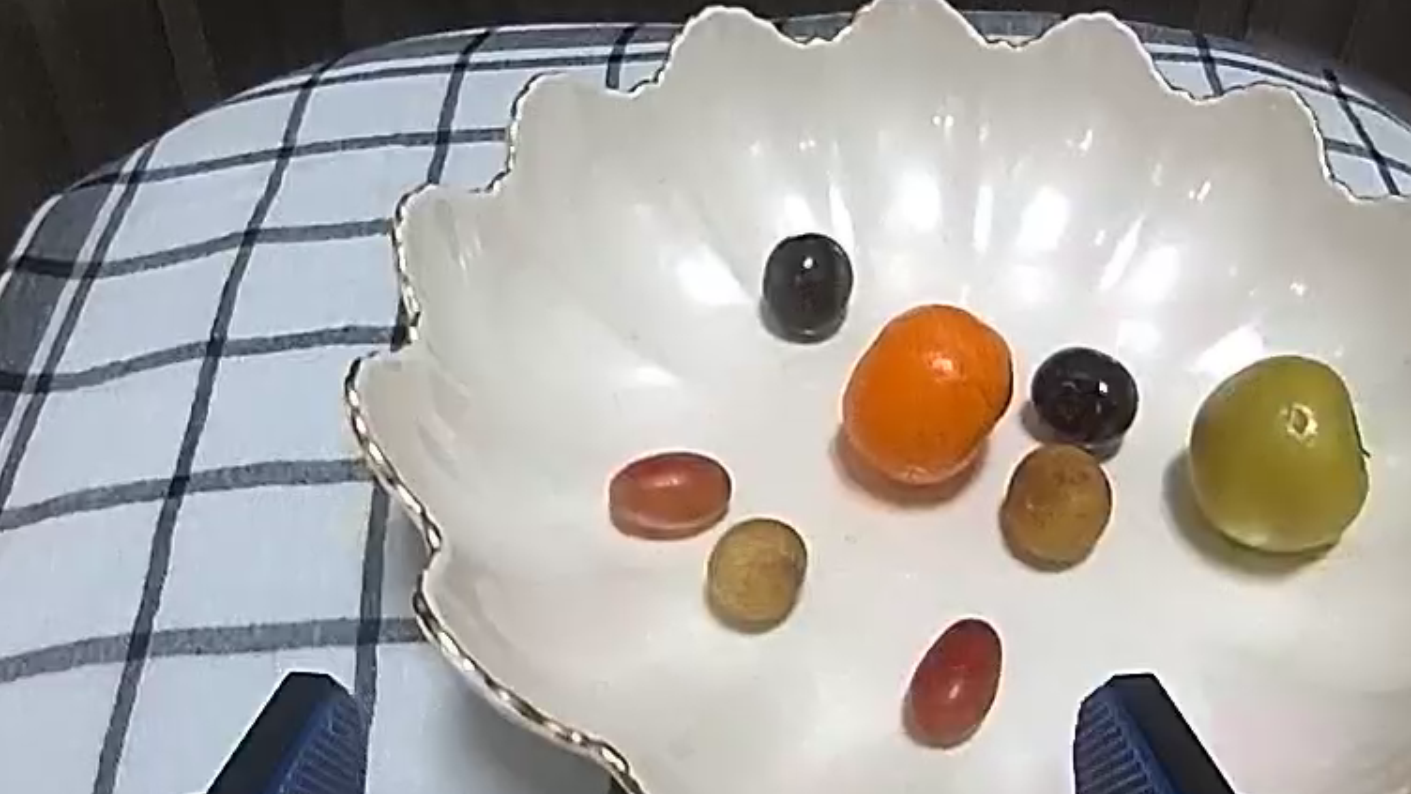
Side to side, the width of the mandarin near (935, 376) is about 0.036m.
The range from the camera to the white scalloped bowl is 0.346m.
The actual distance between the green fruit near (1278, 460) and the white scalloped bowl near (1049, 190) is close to 0.129m.
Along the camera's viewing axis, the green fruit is 0.247m out.
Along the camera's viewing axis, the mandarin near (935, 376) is 0.267m out.
